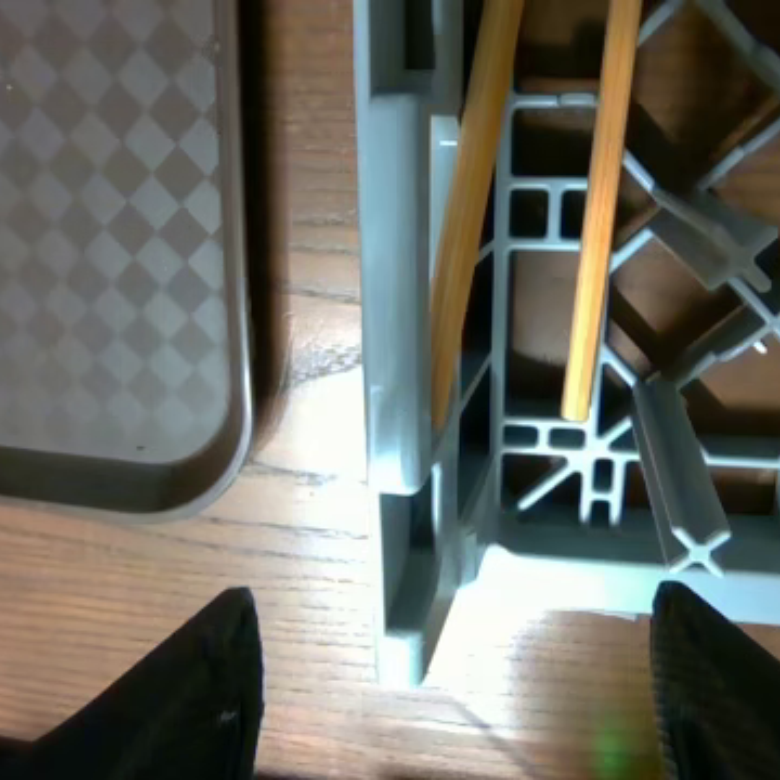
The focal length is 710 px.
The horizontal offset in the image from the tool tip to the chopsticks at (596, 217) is 0.034m to the right.
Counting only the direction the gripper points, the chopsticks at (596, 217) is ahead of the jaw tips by 0.107m.
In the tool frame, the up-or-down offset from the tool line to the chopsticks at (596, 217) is 0.036m up.
